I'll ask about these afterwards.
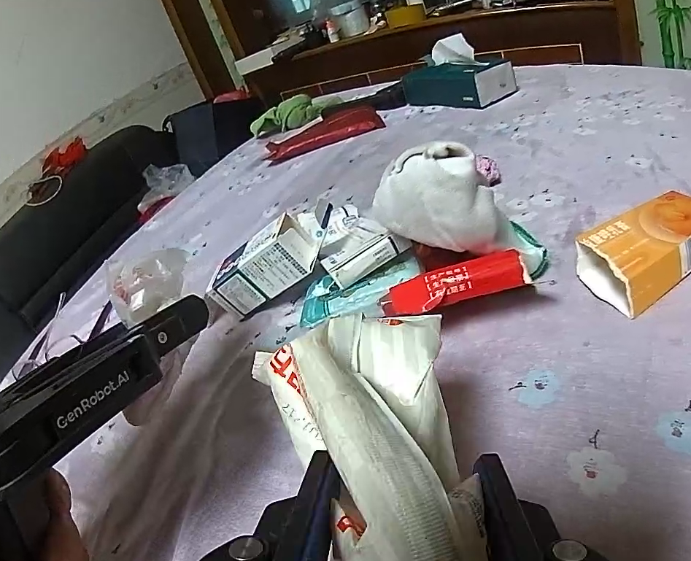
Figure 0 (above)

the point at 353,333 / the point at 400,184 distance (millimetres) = 104
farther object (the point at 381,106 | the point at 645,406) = point at 381,106
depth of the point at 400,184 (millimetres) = 215
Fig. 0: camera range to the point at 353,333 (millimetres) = 136
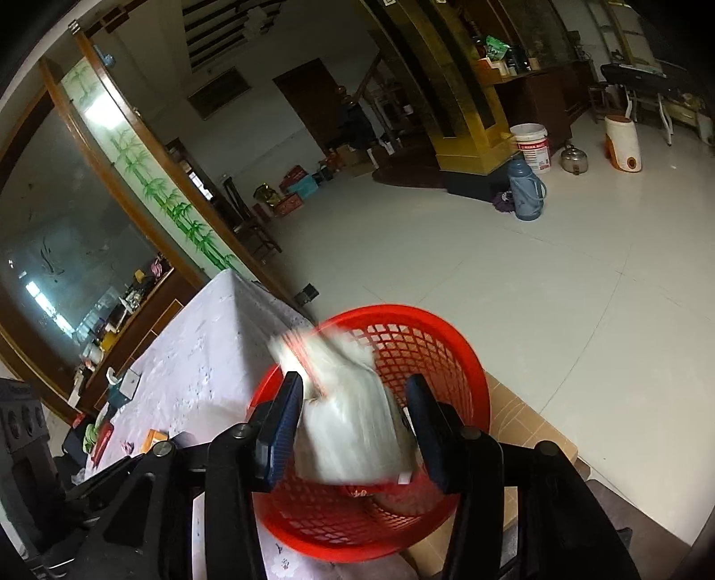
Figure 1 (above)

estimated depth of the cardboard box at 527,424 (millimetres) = 252
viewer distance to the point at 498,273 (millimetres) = 1208
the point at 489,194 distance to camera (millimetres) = 1573
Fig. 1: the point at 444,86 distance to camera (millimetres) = 1147
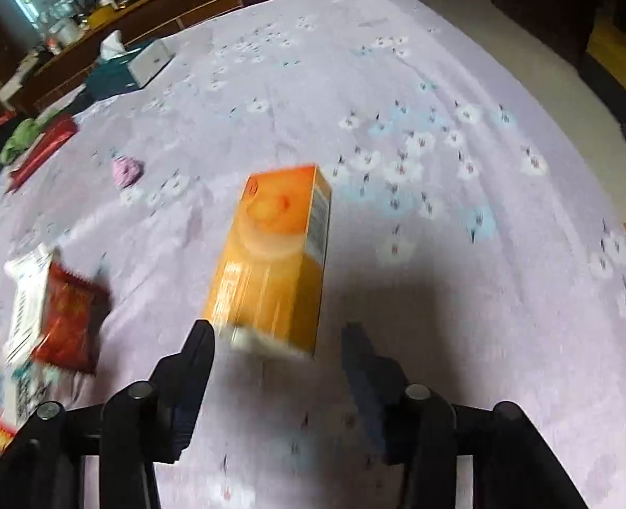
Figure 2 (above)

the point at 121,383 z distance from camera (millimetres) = 165
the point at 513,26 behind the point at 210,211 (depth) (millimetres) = 1427
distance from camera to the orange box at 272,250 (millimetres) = 160
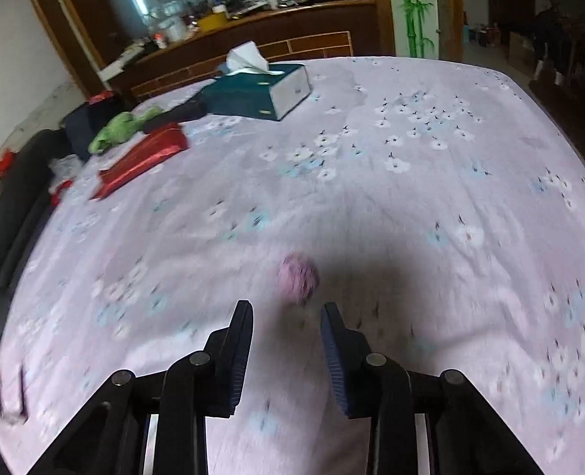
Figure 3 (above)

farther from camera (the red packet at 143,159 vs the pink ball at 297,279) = red packet
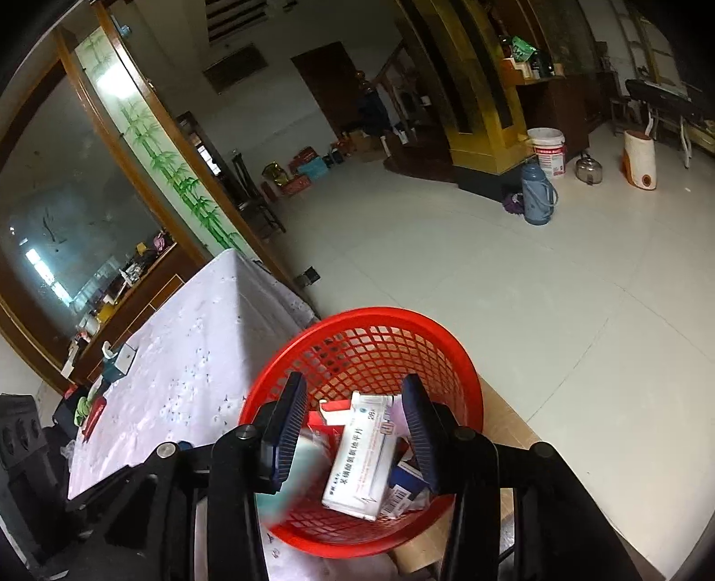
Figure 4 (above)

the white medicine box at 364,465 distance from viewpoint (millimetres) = 201
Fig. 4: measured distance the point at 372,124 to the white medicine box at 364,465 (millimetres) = 3296
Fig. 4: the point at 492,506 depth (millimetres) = 44
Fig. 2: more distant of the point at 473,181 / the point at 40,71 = point at 40,71
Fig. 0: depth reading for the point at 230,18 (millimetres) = 1375
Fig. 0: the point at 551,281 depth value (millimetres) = 244
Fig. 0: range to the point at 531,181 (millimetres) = 348
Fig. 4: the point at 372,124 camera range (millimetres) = 2760
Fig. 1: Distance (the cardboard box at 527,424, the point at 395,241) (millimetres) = 1723
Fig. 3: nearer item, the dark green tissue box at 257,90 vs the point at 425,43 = dark green tissue box at 257,90
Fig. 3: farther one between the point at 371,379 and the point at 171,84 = point at 171,84
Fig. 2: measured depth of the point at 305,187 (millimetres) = 175
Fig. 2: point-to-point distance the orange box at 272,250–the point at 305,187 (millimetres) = 42
